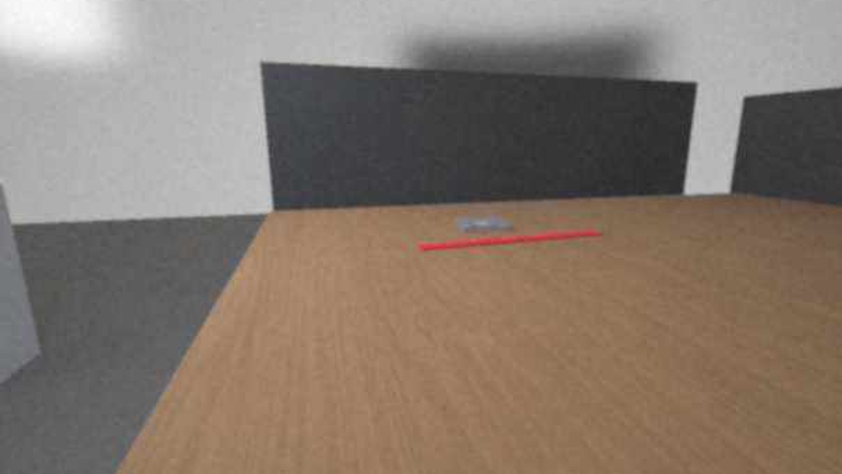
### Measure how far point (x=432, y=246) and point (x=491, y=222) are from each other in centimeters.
14.2 cm.

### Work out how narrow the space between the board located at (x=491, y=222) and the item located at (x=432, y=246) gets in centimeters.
4.1 cm.

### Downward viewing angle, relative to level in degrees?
13°.

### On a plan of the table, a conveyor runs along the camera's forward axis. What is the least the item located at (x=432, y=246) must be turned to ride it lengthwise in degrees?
73°.

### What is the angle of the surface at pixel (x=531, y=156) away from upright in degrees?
0°.

